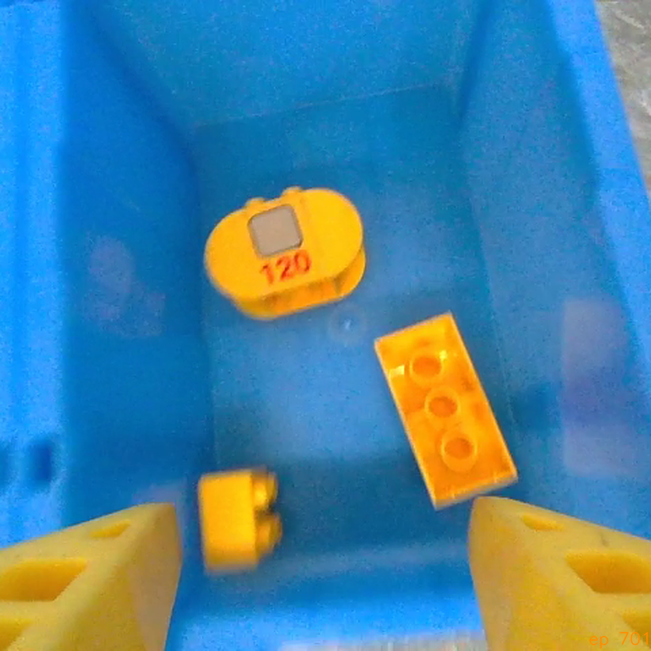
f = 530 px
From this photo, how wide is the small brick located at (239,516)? approx. 30 mm
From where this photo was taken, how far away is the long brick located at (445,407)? approx. 198 mm
